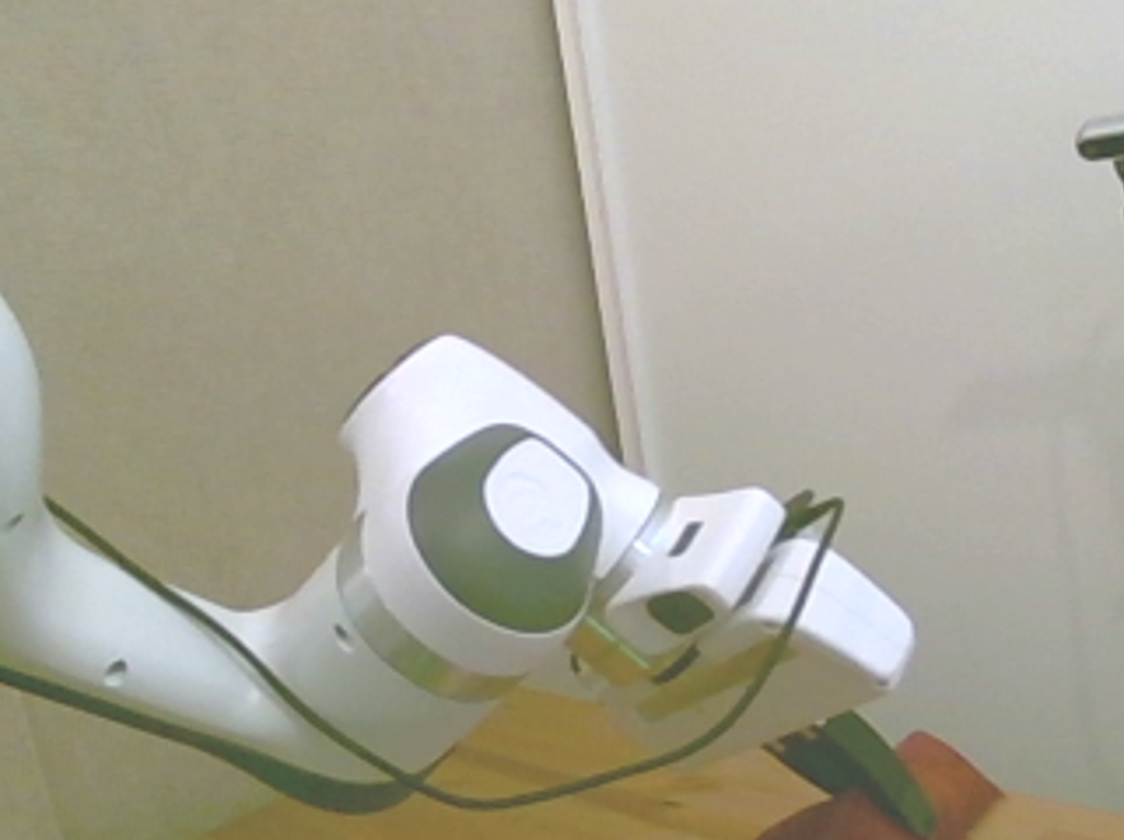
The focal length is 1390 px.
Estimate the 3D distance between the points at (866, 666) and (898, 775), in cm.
11.8
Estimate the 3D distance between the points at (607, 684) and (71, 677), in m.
0.272
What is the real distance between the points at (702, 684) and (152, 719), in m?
0.253
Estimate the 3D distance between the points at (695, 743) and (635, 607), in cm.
13.2
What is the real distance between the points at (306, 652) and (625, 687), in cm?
19.4
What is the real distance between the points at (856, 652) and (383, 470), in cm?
21.3
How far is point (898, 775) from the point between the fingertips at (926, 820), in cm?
3.5
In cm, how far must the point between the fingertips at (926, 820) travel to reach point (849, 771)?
5.6
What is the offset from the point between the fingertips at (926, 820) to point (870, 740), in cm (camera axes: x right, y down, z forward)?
-3.1, -4.5, -2.3
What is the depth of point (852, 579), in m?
0.610
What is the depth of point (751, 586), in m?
0.604
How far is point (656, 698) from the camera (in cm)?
71.0
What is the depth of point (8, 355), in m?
0.432
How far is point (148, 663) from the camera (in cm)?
53.5
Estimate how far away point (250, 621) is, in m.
0.591
